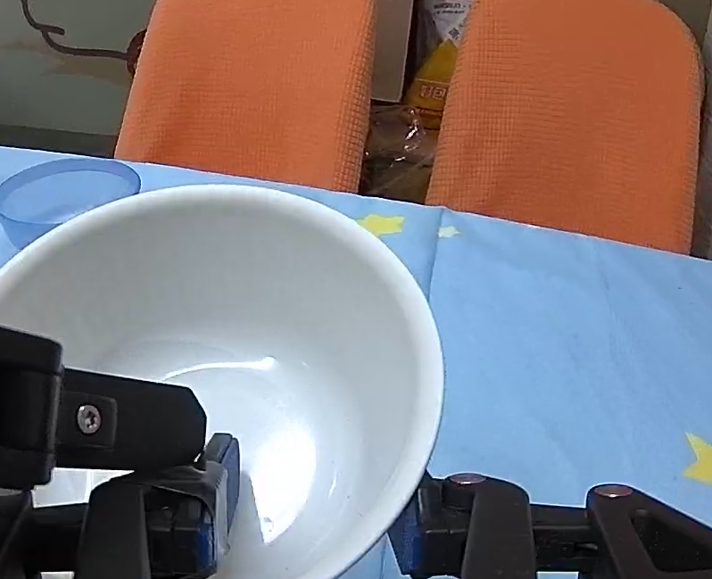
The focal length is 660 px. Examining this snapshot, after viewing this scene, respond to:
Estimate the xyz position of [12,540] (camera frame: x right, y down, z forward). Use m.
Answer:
(-0.043, 0.032, 0.072)

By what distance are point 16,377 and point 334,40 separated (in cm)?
83.4

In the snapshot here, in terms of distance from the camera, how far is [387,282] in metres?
0.135

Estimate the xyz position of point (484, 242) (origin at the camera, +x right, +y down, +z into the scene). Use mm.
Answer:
(91, -33, 465)

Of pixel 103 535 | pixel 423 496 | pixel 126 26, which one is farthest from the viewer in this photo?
pixel 126 26

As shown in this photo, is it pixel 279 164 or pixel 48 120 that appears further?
pixel 48 120

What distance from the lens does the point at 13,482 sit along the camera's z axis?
71 millimetres

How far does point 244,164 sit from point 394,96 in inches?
13.95

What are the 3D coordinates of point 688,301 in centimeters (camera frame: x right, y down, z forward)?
(23.2, 0.9, 42.6)

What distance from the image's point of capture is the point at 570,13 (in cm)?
82.1

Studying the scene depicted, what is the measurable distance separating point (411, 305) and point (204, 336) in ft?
0.200

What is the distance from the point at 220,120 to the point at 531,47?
44.2 centimetres

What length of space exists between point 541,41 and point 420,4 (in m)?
0.388

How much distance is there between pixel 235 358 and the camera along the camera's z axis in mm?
167

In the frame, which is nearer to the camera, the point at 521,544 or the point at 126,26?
the point at 521,544

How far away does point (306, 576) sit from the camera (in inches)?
3.62

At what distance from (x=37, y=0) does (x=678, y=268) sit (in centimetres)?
157.4

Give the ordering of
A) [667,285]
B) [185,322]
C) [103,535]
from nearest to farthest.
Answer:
[103,535] → [185,322] → [667,285]

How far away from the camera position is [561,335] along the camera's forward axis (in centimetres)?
38.4

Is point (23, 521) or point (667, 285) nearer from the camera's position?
point (23, 521)

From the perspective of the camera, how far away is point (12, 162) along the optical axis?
52.1 centimetres

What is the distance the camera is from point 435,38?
1.152 meters

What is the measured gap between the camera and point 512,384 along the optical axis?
346 millimetres
